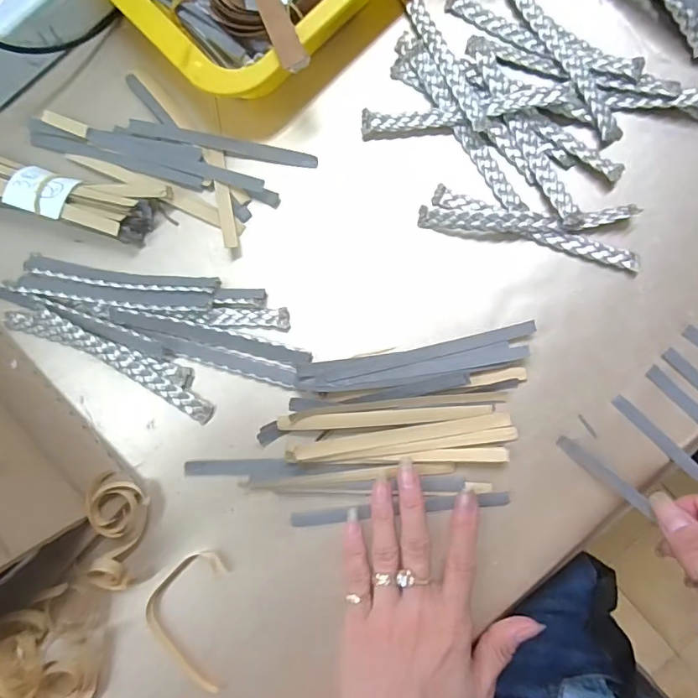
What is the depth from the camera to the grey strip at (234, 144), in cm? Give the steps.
Edge pixels: (128, 125), (317, 165)
Real size parallel to the image plane ≈ 13.3 cm
Size in the image = √((317 - 128)² + (165 - 125)²) = 193 px
Focal length ≈ 500 px
Distance = focal length · real size / size in the image = 500 · 13.3 / 193 = 34.5 cm
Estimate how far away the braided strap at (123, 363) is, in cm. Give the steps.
Edge pixels: (11, 310), (214, 412)
Real size parallel to the image plane ≈ 14.9 cm
Size in the image = √((214 - 11)² + (412 - 310)²) = 227 px
Distance = focal length · real size / size in the image = 500 · 14.9 / 227 = 32.8 cm
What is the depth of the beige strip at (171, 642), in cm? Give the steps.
Edge pixels: (213, 549), (203, 690)
Real size parallel to the image plane ≈ 8.8 cm
Size in the image = √((213 - 203)² + (690 - 549)²) = 141 px
Distance = focal length · real size / size in the image = 500 · 8.8 / 141 = 31.2 cm
